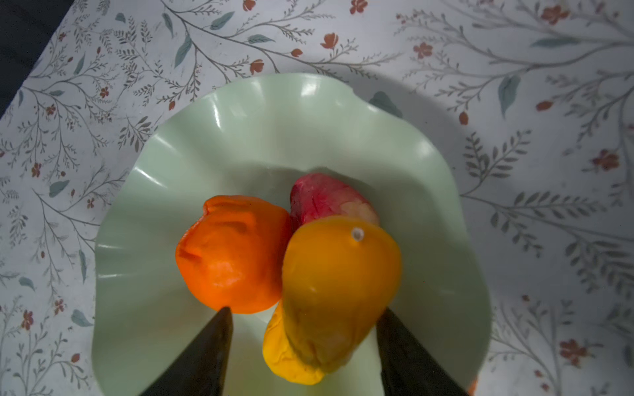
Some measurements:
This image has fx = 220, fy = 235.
What is the depth gap between the gripper fingertips and the red strawberry seen at (322,197), along the approach direction only?
1: 2 inches 2: 1 inch
Answer: 1
The red strawberry seen at (322,197) is to the right of the end effector, true?
1: Yes 2: No
Answer: 1
Determine if the fruit bowl seen at (278,127) is positioned left of the end effector.
1: Yes 2: No
Answer: 1
In the wrist-mounted camera's picture, how far above or below the tool's aim does the fruit bowl seen at (278,127) appear?
1: 2 inches up 2: 2 inches down
Answer: 1
What vertical offset, in the gripper frame, lies between the red strawberry seen at (322,197) and the gripper's approach axis?
1: 1 inch down 2: 1 inch up
Answer: 2
